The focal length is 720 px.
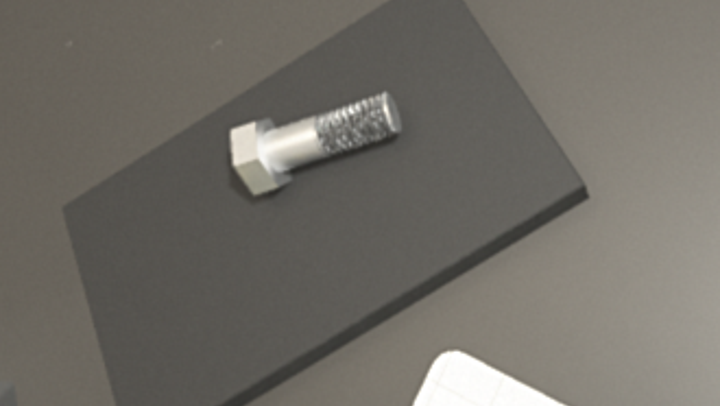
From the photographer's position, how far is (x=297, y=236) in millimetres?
341

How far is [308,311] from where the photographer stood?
0.328m

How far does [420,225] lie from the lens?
31.9 centimetres

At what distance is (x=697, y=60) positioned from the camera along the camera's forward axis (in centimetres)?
31.2

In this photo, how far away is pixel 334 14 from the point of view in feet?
1.301

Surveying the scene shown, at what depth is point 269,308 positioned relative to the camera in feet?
1.102

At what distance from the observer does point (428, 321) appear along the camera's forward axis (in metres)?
0.327

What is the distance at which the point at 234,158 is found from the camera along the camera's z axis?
1.077ft

